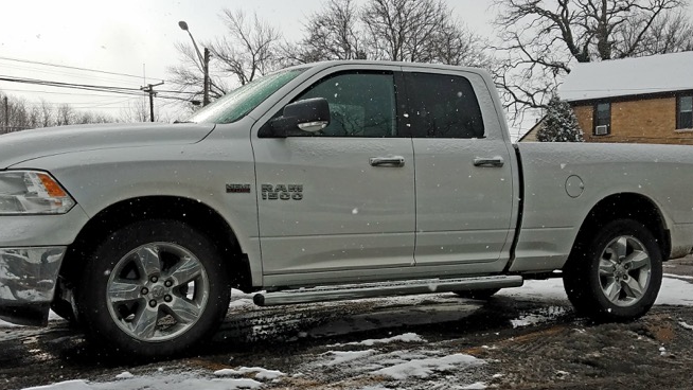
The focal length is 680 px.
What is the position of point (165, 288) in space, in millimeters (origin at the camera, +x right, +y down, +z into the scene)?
(-1070, 555, 4017)

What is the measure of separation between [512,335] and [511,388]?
1391 millimetres

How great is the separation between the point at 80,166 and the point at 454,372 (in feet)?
7.87

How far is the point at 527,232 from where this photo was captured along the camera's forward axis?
5107mm

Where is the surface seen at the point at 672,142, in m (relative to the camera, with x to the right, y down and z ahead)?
(14.18, -2.28, 29.52)

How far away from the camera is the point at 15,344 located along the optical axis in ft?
15.4

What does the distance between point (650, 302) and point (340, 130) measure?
295cm

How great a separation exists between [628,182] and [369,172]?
2.29m

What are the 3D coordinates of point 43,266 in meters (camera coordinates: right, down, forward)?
(-1.65, 0.39, 3.70)

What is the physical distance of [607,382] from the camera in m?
3.70

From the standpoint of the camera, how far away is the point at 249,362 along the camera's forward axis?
4044 millimetres

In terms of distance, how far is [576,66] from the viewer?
37.3 m

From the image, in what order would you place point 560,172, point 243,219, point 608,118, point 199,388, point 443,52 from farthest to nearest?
point 443,52
point 608,118
point 560,172
point 243,219
point 199,388

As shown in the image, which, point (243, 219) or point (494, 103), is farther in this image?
point (494, 103)

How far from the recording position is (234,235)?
13.8 ft

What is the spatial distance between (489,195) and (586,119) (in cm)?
3122

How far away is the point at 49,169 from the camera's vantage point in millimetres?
3729

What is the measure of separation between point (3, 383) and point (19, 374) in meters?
0.18

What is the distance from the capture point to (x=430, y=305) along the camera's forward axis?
641 cm

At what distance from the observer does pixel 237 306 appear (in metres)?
6.30

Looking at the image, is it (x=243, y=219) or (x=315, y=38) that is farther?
(x=315, y=38)

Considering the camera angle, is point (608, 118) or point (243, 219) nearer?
point (243, 219)

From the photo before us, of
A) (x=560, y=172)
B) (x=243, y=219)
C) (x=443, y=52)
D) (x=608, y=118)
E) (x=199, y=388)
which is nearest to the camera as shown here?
(x=199, y=388)
